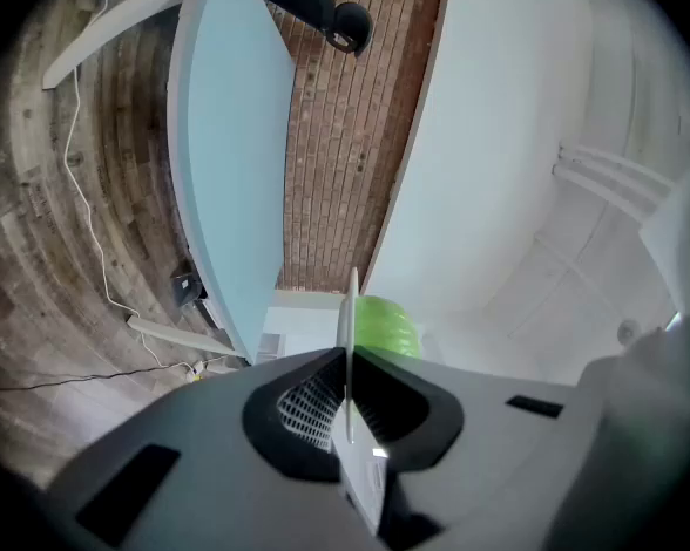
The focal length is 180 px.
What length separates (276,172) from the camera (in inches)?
28.37

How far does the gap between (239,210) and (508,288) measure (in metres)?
2.326

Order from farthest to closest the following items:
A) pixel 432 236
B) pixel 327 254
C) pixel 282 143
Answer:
pixel 327 254 > pixel 432 236 > pixel 282 143

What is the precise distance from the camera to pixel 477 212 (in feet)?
3.291

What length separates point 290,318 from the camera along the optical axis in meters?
1.440

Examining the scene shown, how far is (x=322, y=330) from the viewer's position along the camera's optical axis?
158.3 cm

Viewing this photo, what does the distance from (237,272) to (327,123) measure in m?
0.857

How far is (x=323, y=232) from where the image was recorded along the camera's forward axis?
1.166 m

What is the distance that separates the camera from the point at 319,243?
4.001 feet

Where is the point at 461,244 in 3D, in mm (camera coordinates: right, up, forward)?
(879, 225, 1172)

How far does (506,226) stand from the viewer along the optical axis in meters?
1.088

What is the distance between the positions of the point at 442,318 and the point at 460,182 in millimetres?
1336

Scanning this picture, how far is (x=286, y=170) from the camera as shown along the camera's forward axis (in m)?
0.877

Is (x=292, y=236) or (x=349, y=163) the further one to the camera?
(x=292, y=236)

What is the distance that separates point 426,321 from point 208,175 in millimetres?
1718

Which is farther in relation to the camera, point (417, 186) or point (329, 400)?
point (417, 186)

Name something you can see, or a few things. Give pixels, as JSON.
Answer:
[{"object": "vegetable", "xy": [386, 325]}, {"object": "plate", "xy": [351, 317]}]

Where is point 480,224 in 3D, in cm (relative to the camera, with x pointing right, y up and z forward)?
(98.7, 35.9, 106.5)
